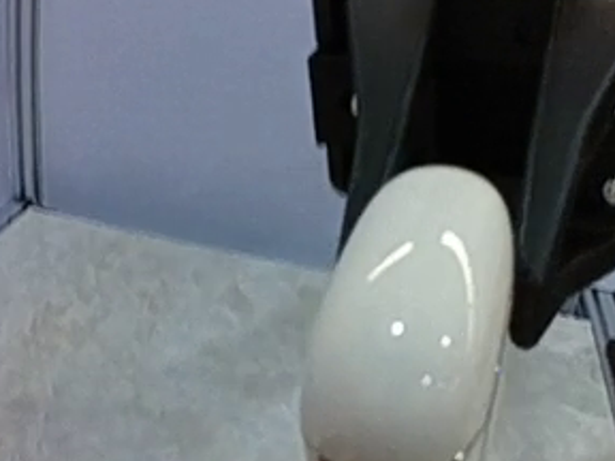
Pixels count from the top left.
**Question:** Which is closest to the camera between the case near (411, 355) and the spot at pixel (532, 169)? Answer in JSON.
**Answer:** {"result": "case near (411, 355)"}

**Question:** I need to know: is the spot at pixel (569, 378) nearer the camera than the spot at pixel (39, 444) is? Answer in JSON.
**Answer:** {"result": false}

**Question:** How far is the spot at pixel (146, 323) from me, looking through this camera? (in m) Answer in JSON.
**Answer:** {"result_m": 0.712}

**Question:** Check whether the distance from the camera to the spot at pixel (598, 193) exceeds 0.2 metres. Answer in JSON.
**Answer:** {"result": false}

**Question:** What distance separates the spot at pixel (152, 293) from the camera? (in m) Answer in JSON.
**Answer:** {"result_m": 0.757}

